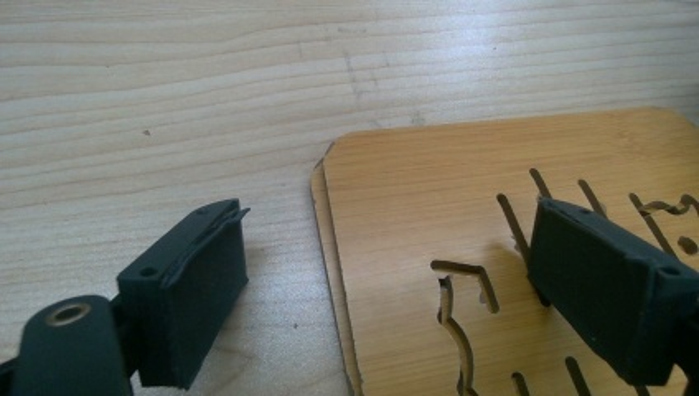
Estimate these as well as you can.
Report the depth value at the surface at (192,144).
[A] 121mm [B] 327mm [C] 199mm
A
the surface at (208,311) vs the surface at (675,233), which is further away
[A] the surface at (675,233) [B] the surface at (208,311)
A
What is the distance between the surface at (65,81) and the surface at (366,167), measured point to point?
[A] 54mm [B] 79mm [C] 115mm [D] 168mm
C
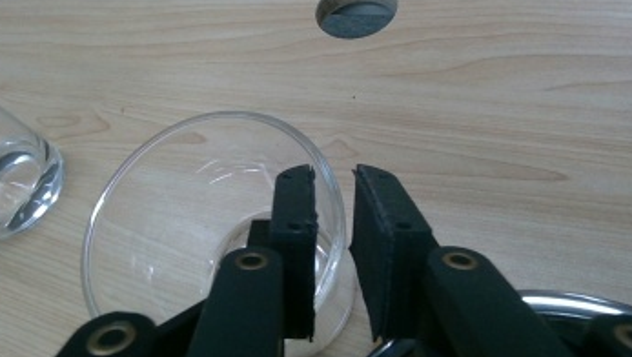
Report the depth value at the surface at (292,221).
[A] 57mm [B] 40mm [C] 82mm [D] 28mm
C
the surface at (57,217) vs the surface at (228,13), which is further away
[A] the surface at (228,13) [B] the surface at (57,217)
A
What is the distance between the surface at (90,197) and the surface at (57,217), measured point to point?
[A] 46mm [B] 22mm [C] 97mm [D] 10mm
B
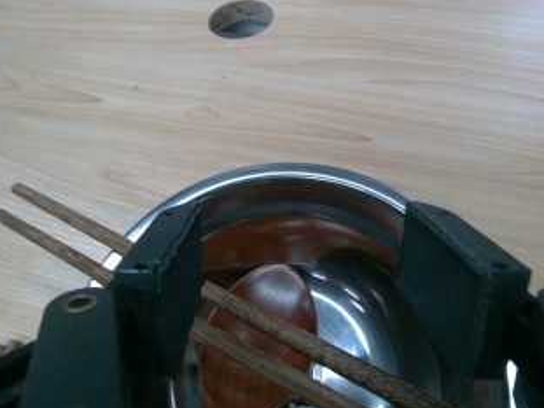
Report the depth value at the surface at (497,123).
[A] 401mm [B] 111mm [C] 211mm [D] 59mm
C
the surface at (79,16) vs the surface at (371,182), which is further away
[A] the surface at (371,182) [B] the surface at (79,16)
B
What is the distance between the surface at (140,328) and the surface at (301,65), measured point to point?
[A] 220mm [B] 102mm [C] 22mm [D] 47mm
A
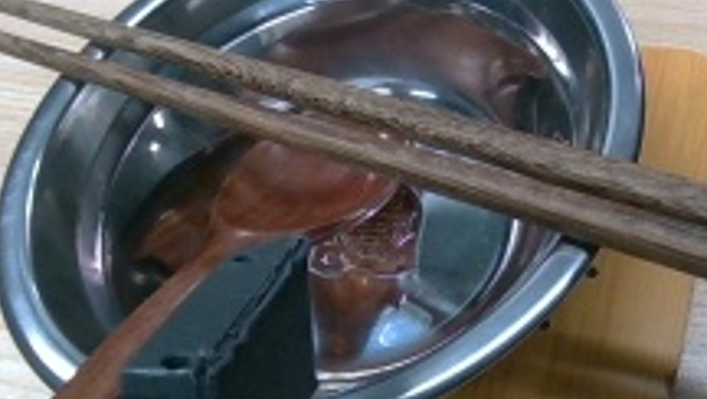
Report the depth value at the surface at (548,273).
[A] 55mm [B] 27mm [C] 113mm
C
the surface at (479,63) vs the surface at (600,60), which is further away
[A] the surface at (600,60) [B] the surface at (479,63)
B
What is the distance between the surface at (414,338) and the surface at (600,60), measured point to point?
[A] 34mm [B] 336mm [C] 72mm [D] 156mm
C
